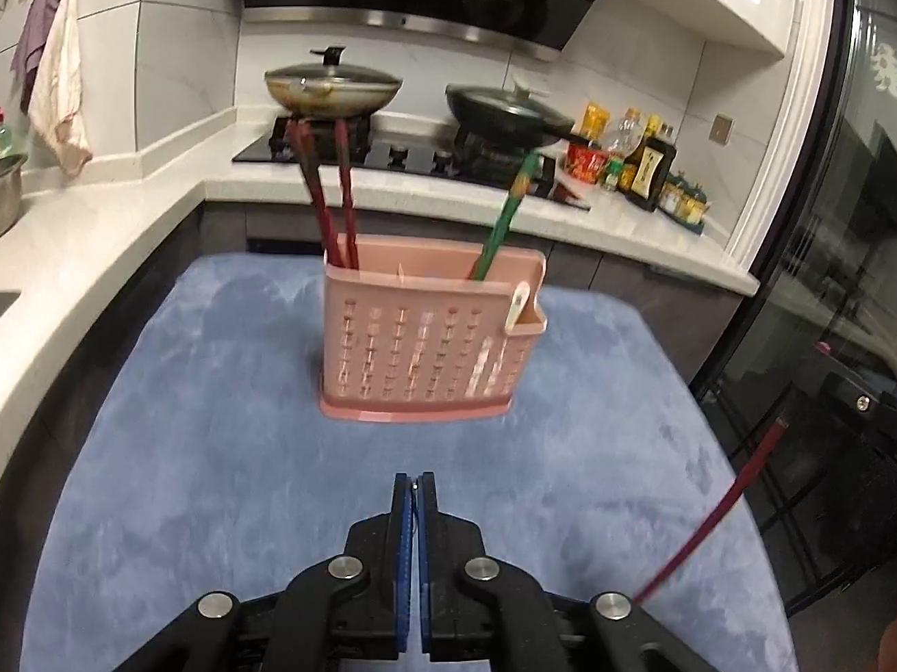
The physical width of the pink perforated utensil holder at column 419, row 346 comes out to 18 cm.
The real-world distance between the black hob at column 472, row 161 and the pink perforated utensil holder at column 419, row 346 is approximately 74 cm.
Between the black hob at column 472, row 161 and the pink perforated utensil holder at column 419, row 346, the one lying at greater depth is the black hob.
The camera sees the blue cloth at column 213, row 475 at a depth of 31 cm.
